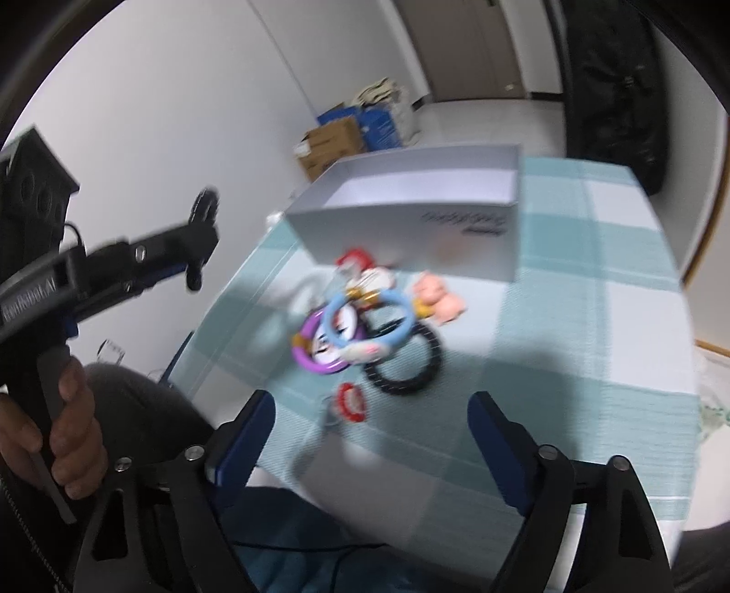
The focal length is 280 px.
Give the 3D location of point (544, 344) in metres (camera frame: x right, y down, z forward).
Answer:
(0.096, 0.015, 0.137)

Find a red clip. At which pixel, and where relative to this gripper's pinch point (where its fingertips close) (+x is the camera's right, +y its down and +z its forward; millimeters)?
(350, 402), offset (-13, 10, 18)

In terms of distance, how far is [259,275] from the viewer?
0.936ft

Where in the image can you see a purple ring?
[310, 354]

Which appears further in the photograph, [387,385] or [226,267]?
[226,267]

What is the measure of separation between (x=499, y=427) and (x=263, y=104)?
132.1 cm

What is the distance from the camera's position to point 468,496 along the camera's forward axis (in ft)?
0.35

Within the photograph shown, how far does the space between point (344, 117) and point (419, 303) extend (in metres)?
1.29

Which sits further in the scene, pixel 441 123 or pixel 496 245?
pixel 441 123

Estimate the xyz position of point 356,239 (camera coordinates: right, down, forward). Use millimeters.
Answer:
(-13, -58, 207)

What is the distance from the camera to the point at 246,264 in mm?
312

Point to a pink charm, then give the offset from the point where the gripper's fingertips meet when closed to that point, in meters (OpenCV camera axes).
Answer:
[440, 299], offset (0.040, -0.047, 0.037)

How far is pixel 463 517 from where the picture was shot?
0.329 feet

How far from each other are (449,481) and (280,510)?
0.09 metres

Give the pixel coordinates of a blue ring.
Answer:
[365,324]

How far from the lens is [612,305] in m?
0.13

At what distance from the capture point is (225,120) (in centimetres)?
77.0

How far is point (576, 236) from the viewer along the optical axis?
0.553ft

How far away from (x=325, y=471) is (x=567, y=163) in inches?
14.50

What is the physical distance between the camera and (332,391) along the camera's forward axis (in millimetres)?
169

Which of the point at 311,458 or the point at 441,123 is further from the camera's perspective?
the point at 441,123
